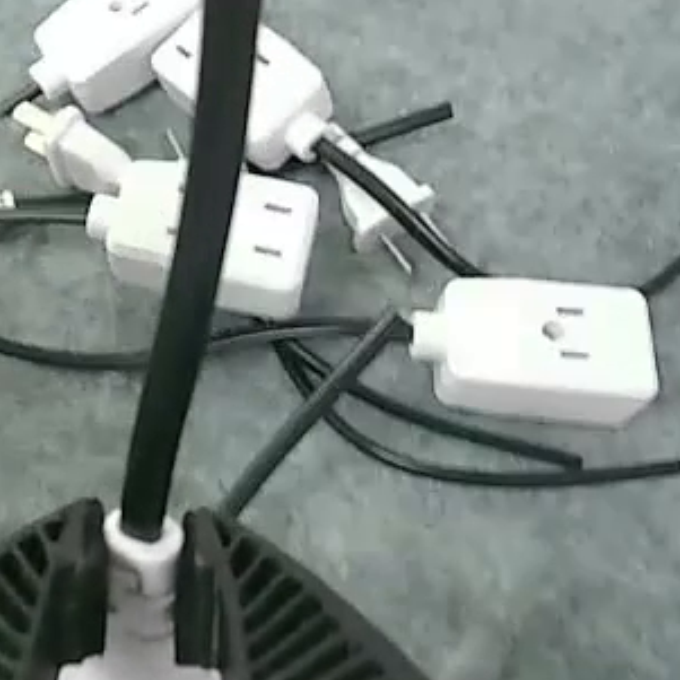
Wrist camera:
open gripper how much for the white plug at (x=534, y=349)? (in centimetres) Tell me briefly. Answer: 3.4 centimetres or so.
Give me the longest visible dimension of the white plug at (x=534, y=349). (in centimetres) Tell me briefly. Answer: Somewhere around 5.6 centimetres.
